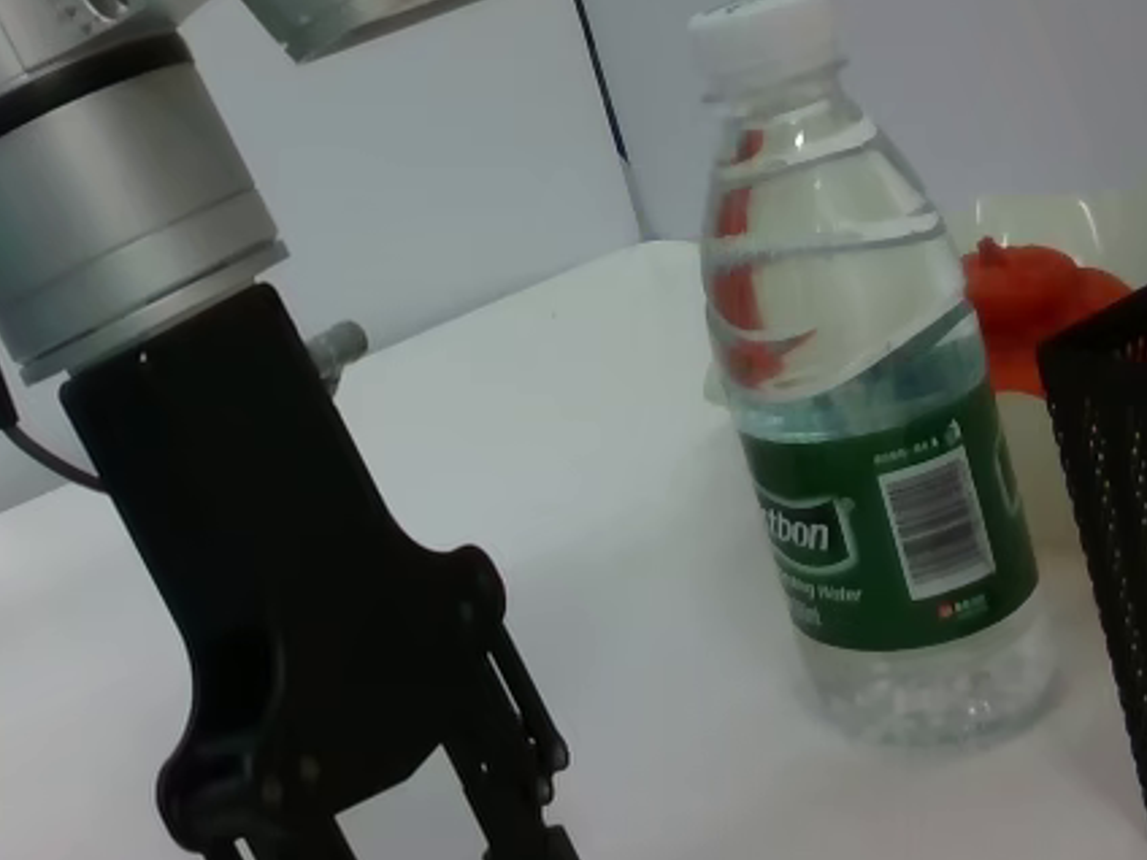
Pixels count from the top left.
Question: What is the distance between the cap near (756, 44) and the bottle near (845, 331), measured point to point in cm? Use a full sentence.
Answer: distance from the cap near (756, 44) to the bottle near (845, 331) is roughly 6.6 centimeters

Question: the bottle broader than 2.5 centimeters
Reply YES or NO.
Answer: YES

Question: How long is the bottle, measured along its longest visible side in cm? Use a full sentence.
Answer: The span of the bottle along its longest direction is 17.8 centimeters.

